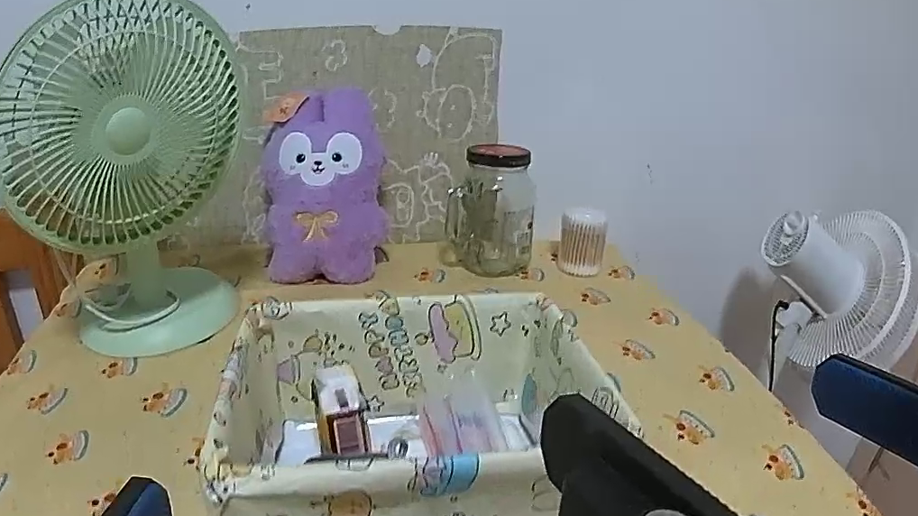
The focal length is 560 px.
1. With depth measured from the camera, does `depth(the green desk fan) < depth(the purple plush bunny)` hold?
yes
2. A point further along the ray from the green desk fan past the purple plush bunny lies on which side of the purple plush bunny, right or left?
right
3. Sweeping the green desk fan away from the purple plush bunny means moving it which way in the image, left or right?
left
4. Does the purple plush bunny miss out on being the less distant of it and the green desk fan from the lens?
yes
